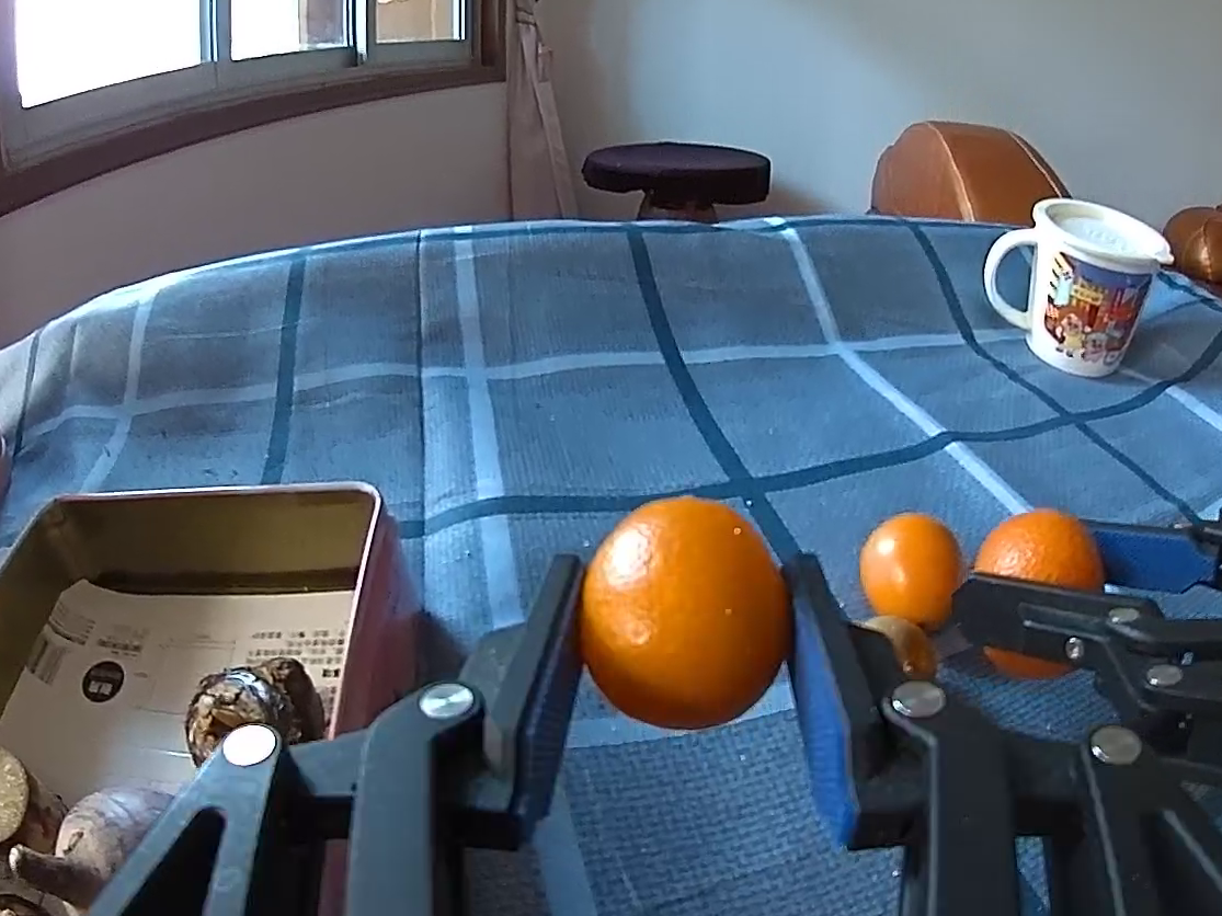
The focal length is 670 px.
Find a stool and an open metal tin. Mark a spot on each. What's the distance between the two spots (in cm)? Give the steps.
Stool: pixel (675, 175), depth ≈ 193.2 cm
Open metal tin: pixel (187, 521), depth ≈ 18.1 cm
Offset in the image plane ≈ 74.0 cm
Depth offset = 193.2 - 18.1 = 175.1 cm
Straight-line distance = √(offset in the image plane² + depth offset²) = √(74.0² + 175.1²) = 190.1 cm
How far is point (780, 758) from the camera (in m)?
0.164
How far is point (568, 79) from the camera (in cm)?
235.4
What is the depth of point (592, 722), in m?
0.169
